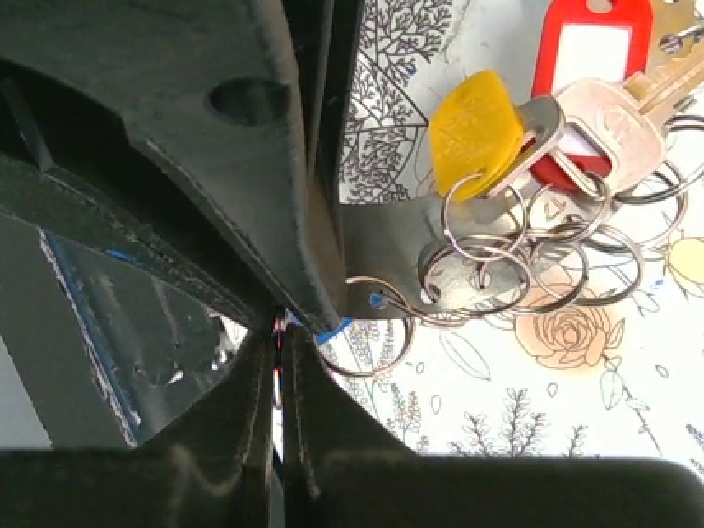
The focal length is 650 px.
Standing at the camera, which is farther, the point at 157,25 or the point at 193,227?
the point at 193,227

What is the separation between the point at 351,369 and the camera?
22.4cm

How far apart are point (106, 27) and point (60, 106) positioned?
0.031 meters

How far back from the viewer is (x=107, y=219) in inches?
3.33

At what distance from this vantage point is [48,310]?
27.3 cm

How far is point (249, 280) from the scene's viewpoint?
11.8cm

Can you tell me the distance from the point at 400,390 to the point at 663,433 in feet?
0.253

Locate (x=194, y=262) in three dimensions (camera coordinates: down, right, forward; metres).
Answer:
(0.000, -0.025, 0.101)

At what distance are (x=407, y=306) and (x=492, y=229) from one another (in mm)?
26

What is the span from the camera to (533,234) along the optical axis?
147mm

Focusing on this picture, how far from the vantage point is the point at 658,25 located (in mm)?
160

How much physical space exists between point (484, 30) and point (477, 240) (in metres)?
0.067

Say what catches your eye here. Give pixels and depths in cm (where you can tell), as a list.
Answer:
- keys (607,127): 13.7 cm
- fine blue scrap (329,334)
- yellow-headed key (476,132): 15.1 cm
- red tag (591,43): 15.1 cm

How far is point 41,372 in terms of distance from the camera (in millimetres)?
286

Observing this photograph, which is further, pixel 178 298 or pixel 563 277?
pixel 178 298

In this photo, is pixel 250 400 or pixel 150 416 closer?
pixel 250 400

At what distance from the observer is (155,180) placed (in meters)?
0.089

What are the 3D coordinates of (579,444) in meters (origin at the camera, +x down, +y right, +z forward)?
(0.054, 0.068, 0.201)
